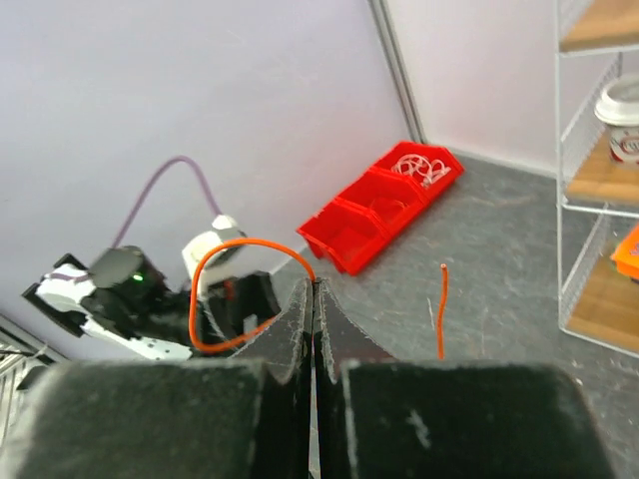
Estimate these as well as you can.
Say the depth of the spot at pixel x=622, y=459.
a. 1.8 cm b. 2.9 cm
b. 2.9 cm
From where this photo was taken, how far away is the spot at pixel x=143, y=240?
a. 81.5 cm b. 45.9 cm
a. 81.5 cm
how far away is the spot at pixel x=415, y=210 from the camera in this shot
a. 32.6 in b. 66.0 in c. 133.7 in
a. 32.6 in
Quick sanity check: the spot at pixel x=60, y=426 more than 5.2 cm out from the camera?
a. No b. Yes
a. No
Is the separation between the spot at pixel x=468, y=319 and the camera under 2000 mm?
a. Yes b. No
a. Yes
